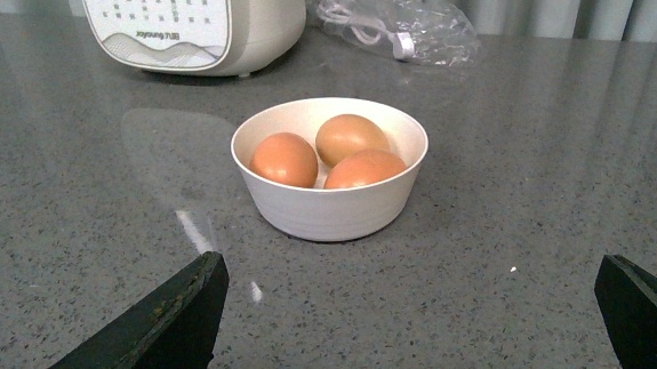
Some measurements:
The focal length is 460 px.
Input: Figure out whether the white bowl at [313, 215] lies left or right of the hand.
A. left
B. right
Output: A
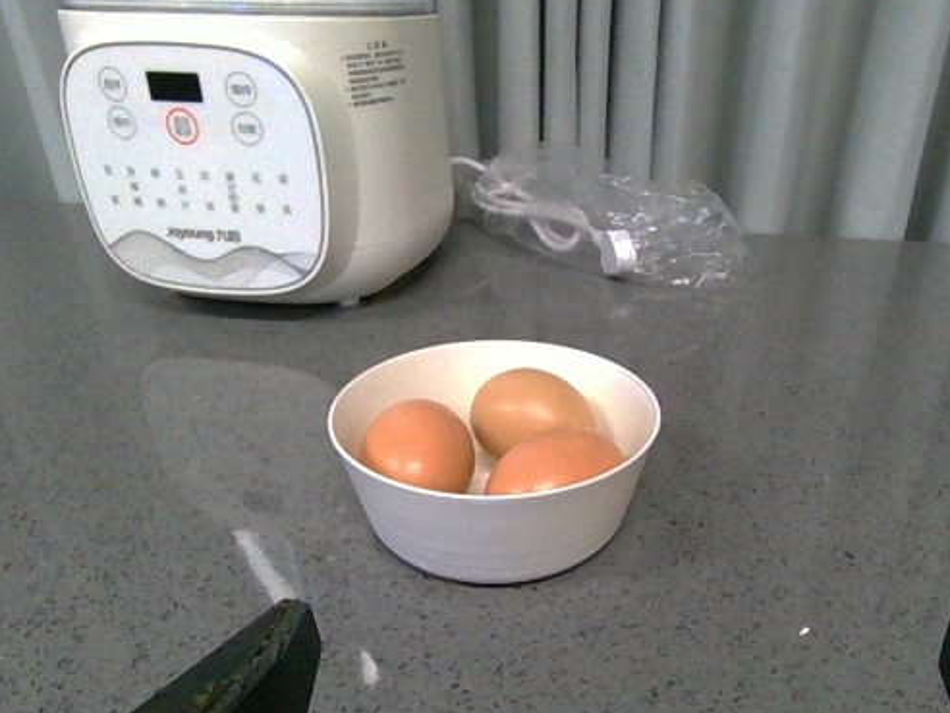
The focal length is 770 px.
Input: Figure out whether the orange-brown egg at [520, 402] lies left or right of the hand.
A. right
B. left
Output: B
